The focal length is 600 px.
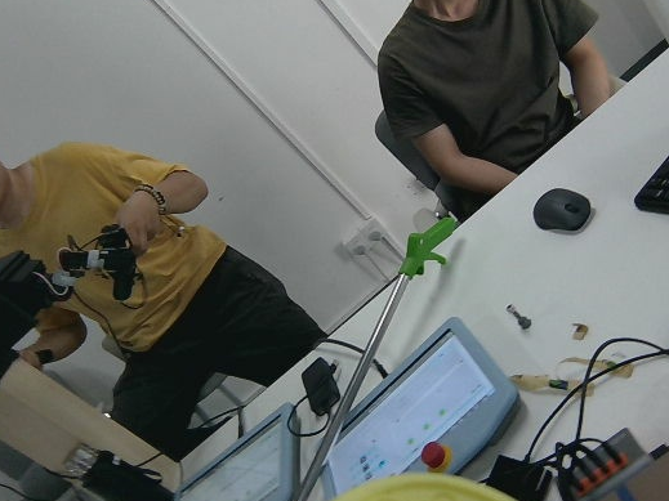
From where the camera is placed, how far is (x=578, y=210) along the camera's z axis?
870 mm

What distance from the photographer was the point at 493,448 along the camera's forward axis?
716 mm

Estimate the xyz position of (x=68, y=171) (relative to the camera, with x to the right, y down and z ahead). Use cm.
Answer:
(-62.5, -18.6, 142.9)

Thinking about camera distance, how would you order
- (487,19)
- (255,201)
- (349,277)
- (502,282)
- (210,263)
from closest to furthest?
(502,282), (487,19), (210,263), (255,201), (349,277)

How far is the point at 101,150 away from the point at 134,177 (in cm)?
10.9

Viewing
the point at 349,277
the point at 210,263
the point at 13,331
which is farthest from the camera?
the point at 349,277

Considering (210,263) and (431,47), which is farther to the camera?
(210,263)

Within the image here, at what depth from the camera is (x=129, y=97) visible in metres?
2.125

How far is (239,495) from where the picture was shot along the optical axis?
39.04 inches

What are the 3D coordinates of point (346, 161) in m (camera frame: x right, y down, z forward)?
(0.046, -0.349, 2.325)

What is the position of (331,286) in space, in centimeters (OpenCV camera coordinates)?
(-1.0, 15.2, 252.6)

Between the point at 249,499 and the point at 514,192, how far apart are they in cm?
68.9

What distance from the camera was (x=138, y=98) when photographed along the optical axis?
6.992 feet

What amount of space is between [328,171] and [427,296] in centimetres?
134.2

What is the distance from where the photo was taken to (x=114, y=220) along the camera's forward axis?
1.461m

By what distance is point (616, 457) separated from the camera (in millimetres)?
558

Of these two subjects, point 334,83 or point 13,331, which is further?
point 334,83

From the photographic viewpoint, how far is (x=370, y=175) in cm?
236.4

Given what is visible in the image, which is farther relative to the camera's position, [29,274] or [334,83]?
[334,83]

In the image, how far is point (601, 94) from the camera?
1330 millimetres

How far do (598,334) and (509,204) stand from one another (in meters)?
0.384

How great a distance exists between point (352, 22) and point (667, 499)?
1.953 metres

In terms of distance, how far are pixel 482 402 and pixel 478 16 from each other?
3.055 feet
